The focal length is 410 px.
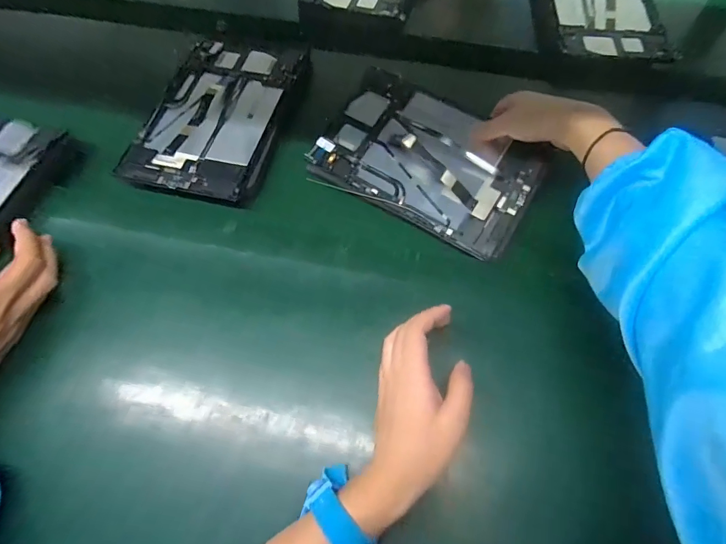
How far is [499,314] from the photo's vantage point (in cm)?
39.0

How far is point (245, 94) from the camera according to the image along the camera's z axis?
515 millimetres

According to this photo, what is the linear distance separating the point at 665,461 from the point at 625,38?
0.550 metres

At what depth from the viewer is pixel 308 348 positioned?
15.45 inches

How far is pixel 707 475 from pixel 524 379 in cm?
15.9

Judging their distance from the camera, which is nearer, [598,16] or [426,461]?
[426,461]

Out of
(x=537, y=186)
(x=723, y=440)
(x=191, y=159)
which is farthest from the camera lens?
(x=191, y=159)

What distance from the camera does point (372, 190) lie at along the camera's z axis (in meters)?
0.457

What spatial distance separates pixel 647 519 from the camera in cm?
27.0

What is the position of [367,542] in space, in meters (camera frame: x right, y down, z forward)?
(0.004, 0.184, 0.289)

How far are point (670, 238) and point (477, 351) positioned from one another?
19.2 centimetres

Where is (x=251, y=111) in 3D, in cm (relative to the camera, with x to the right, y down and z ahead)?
(-13.6, -19.6, 49.9)

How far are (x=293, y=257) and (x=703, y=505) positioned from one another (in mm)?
359

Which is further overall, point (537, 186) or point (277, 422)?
point (537, 186)

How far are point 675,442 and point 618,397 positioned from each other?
73 mm

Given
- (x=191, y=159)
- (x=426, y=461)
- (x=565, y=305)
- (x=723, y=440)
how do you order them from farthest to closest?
1. (x=191, y=159)
2. (x=565, y=305)
3. (x=426, y=461)
4. (x=723, y=440)

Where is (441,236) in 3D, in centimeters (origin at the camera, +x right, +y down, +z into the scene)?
(8.4, -3.9, 42.9)

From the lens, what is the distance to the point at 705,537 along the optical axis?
0.221 meters

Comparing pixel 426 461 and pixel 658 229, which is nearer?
pixel 658 229

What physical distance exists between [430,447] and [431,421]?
0.018m

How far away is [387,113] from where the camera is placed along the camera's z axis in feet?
1.556

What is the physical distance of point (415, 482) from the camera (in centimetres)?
29.6

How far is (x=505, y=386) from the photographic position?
37.6 cm
